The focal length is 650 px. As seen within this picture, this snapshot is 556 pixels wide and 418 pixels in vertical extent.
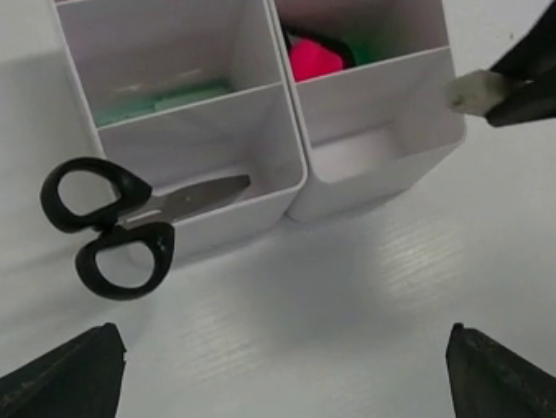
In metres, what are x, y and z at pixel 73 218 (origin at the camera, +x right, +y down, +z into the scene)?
(-0.082, 0.004, 0.264)

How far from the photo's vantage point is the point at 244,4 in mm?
334

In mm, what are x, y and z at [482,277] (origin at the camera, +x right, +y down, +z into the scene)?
(132, 44, 407)

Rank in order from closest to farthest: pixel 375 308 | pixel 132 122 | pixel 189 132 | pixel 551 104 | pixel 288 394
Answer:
pixel 551 104 → pixel 132 122 → pixel 189 132 → pixel 288 394 → pixel 375 308

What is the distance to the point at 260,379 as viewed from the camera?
1.187 ft

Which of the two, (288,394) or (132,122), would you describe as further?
(288,394)

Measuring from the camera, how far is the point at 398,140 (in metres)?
0.423

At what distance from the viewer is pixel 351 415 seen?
364mm

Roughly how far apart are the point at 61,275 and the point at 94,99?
3.94 inches

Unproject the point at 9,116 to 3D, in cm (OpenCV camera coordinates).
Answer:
(-15.6, -5.3, 38.7)

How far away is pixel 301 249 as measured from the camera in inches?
15.43

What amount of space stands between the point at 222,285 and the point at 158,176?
0.239 feet

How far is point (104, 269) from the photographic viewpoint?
36.6 centimetres

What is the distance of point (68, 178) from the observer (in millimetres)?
380

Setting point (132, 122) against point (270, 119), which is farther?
point (270, 119)

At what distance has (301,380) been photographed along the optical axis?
1.198 ft

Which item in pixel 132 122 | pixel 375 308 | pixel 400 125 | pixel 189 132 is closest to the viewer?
pixel 132 122

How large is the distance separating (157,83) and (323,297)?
0.157m

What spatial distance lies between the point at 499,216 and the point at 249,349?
0.624ft

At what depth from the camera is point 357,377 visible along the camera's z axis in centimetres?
37.1

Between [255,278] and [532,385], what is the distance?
0.287 m

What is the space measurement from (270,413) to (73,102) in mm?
217

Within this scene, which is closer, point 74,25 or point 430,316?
point 74,25
